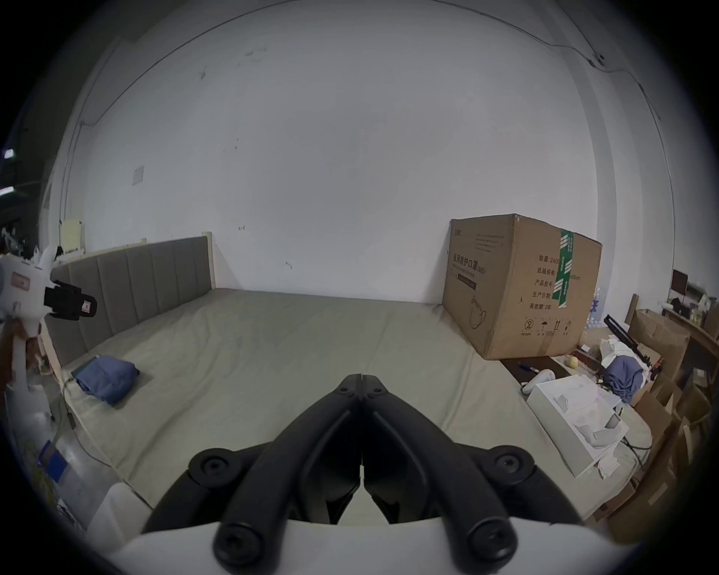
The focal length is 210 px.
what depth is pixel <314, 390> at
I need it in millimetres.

486 millimetres

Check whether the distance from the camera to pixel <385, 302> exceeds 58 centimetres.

yep

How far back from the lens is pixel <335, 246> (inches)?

46.9 inches

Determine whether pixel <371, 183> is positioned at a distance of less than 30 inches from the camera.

nope

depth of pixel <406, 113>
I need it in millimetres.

949 millimetres

